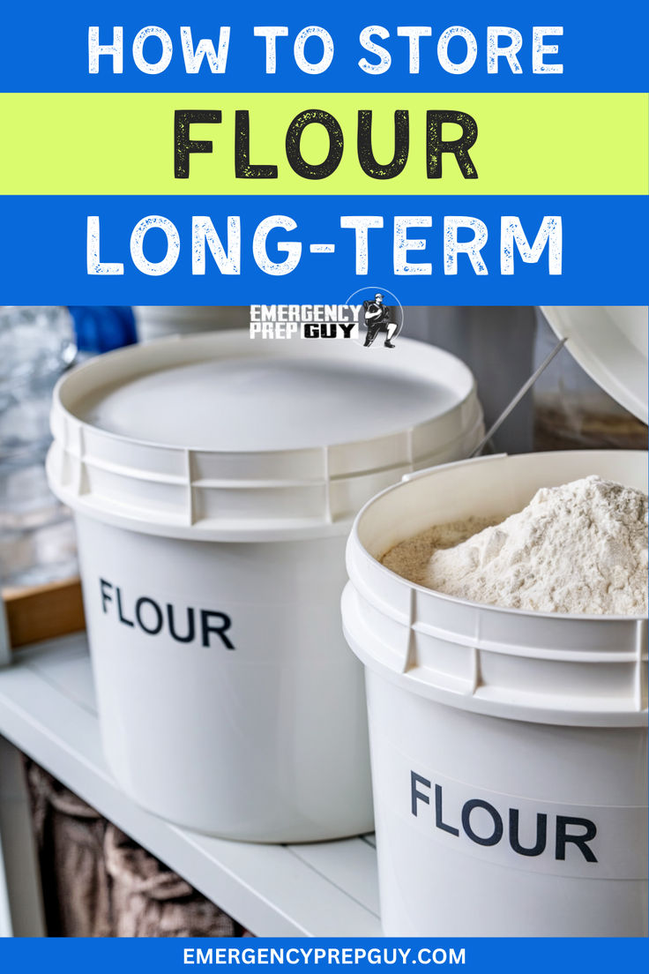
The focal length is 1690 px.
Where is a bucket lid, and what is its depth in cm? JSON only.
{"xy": [252, 430], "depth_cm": 107.2}
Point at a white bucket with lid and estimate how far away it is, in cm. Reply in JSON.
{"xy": [238, 561], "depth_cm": 105.0}
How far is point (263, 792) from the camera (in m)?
1.113
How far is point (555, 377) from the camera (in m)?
1.256
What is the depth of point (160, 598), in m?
1.079
